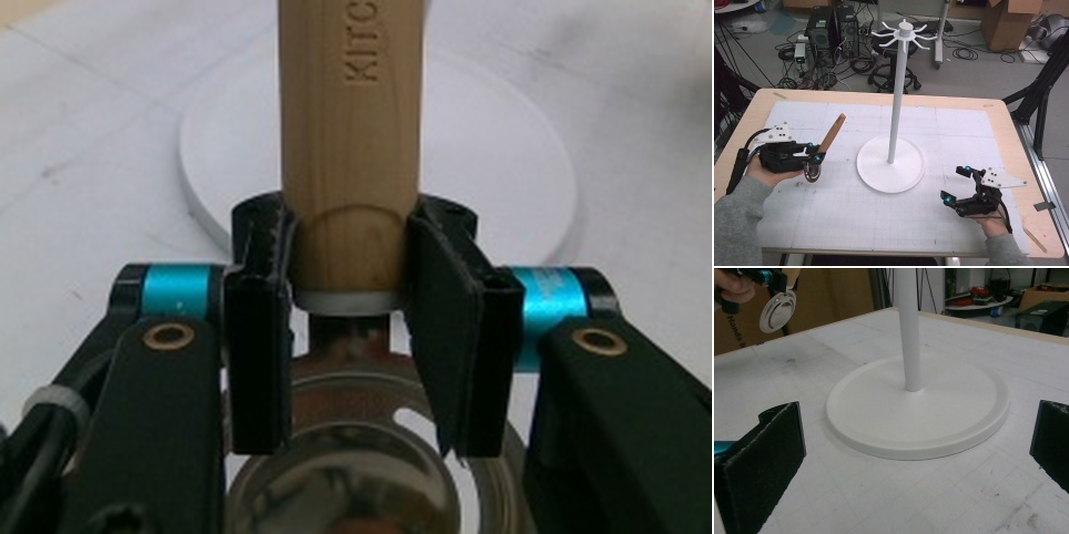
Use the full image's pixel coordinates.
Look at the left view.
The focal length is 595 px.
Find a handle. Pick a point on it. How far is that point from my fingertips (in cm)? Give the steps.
Where the fingertips would meet: pixel (342, 254), depth: about 11.4 cm
Handle: pixel (350, 64), depth: about 9.1 cm
Forward = object depth - fingertip depth = 9.1 - 11.4 = -2.3 cm
Right of the fingertips: about -0.1 cm
Down from the fingertips: about -3.1 cm
Total distance = sqrt(forward^2 + right^2 + down^2) = sqrt((-2.3)^2 + (-0.1)^2 + (-3.1)^2) = 3.9 cm
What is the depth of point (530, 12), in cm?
45.5
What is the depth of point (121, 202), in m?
0.287
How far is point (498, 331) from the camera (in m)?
0.074
